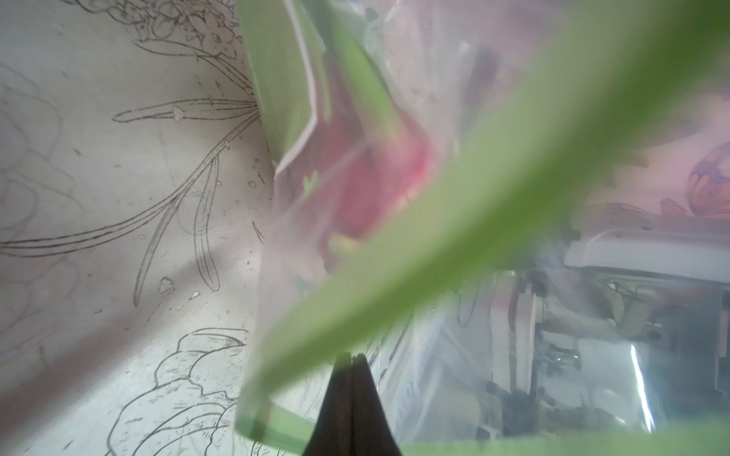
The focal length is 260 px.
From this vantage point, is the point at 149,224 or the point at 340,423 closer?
the point at 340,423

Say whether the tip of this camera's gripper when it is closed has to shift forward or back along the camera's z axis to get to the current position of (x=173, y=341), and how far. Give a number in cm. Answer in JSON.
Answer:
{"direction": "forward", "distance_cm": 2.4}

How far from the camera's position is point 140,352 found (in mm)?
110

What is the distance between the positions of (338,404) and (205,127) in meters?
0.129

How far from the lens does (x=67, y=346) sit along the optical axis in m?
0.094

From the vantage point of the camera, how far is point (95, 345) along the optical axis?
9.9 centimetres

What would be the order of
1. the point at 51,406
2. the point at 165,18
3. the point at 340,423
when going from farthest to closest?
1. the point at 165,18
2. the point at 51,406
3. the point at 340,423

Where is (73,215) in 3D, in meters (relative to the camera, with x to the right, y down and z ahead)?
(-0.103, -0.003, 0.094)

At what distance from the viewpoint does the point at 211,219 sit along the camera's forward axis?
0.131 metres

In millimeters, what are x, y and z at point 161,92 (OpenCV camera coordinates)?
(-85, -55, 114)

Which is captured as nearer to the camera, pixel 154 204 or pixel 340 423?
pixel 340 423

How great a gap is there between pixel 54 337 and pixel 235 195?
0.084 m

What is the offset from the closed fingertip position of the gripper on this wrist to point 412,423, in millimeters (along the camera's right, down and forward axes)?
(54, 119, 136)

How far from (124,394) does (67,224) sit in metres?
0.068

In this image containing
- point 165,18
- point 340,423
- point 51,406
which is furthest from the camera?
point 165,18

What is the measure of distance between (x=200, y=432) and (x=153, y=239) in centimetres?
9.5

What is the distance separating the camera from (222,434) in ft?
0.456

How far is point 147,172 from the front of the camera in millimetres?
111

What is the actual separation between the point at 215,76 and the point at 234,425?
0.178 metres

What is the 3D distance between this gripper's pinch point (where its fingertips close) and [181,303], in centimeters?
8.7

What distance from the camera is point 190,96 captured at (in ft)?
0.404

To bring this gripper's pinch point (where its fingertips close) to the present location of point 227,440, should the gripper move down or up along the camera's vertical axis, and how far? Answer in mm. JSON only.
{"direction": "down", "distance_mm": 62}

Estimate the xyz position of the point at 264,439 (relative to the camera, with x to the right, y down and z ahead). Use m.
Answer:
(-0.054, 0.124, 0.157)

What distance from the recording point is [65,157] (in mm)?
92

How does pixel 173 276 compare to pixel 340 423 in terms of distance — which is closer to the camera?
pixel 340 423

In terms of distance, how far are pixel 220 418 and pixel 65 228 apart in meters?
0.112

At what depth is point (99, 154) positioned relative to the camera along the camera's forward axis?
0.326ft
